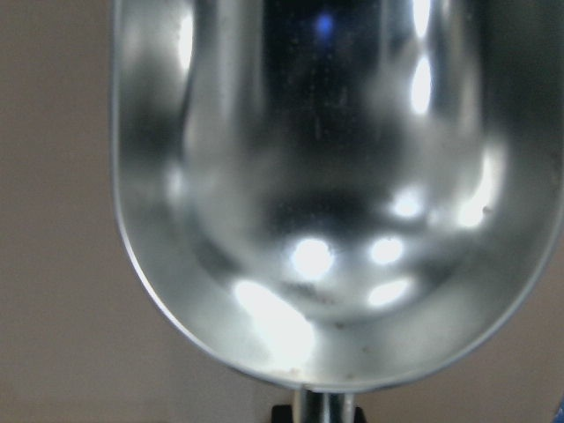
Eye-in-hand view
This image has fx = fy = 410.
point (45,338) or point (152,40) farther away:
Point (45,338)
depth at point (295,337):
15.3 cm
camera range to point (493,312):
15.8 cm
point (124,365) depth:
23.5 cm
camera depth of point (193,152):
17.4 cm
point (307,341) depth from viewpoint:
15.3 cm
